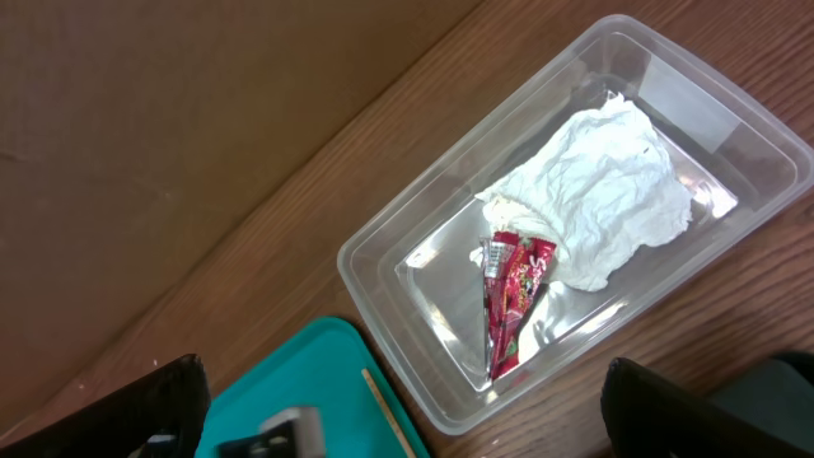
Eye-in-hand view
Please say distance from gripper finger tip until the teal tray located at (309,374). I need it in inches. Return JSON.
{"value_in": 16.8}
